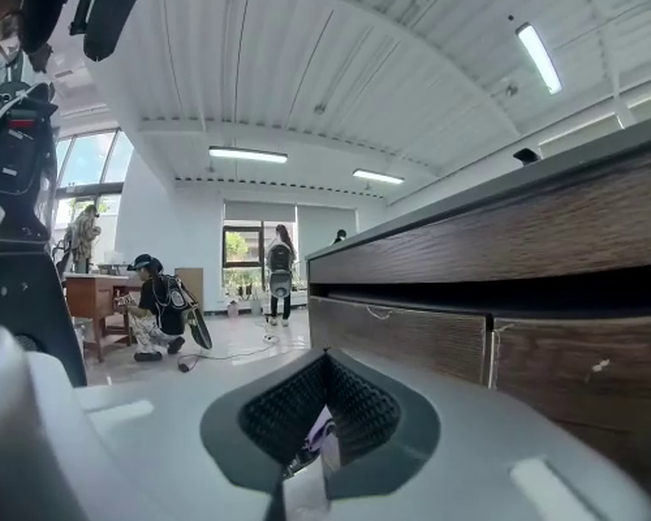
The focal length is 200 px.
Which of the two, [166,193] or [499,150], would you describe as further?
[166,193]

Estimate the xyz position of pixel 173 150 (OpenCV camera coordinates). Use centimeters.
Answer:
(-265.2, -187.6, 264.0)

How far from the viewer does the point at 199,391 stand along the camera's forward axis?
103.1cm

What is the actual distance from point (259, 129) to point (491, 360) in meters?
3.257

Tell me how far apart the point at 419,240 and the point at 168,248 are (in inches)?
189.36

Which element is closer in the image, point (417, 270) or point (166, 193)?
point (417, 270)

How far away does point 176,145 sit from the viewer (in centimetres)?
253.2

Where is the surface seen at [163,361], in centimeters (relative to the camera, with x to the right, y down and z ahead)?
(-145.4, 92.9, 139.2)

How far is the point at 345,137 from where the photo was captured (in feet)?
9.382

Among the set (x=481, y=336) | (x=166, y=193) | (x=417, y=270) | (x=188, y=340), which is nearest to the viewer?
(x=481, y=336)

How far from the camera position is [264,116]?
7.508 feet

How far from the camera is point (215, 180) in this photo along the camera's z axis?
387.5 centimetres

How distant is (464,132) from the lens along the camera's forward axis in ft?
8.333

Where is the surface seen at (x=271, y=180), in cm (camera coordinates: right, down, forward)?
(-123.2, -180.9, 418.9)

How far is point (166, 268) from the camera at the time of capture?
137.44 inches

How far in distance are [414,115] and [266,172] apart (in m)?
2.985

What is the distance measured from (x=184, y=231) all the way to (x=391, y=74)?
4.590 m

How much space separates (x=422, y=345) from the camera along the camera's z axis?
171 mm

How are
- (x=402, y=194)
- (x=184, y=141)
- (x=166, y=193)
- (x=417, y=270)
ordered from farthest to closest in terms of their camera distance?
(x=402, y=194)
(x=166, y=193)
(x=184, y=141)
(x=417, y=270)

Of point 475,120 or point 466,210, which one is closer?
point 466,210

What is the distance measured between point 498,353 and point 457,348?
34mm

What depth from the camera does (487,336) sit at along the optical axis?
11.4cm

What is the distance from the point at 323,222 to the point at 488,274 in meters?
5.002
